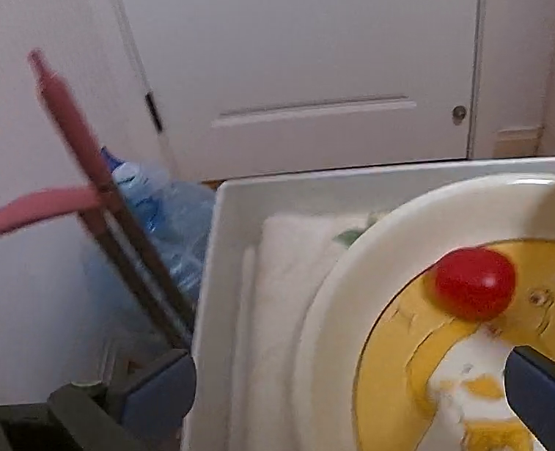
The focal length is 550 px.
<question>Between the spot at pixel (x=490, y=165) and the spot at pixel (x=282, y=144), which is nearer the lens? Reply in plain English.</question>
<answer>Of the spot at pixel (x=282, y=144) and the spot at pixel (x=490, y=165), the camera is closer to the spot at pixel (x=490, y=165).</answer>
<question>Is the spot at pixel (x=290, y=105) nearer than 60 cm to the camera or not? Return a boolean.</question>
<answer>false</answer>
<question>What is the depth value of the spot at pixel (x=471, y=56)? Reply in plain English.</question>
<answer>Relative to the camera, the spot at pixel (x=471, y=56) sits at a depth of 112.3 cm.</answer>
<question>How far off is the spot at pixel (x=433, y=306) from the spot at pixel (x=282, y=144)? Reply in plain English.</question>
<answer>Taking depth into account, the spot at pixel (x=282, y=144) and the spot at pixel (x=433, y=306) are 113.7 cm apart.</answer>
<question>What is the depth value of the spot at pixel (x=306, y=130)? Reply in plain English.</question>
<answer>The distance from the camera to the spot at pixel (x=306, y=130) comes out to 130.4 cm.</answer>
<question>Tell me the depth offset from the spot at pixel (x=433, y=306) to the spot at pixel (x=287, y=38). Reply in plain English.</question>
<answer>The spot at pixel (x=287, y=38) is farther from the camera than the spot at pixel (x=433, y=306) by 89.2 cm.</answer>
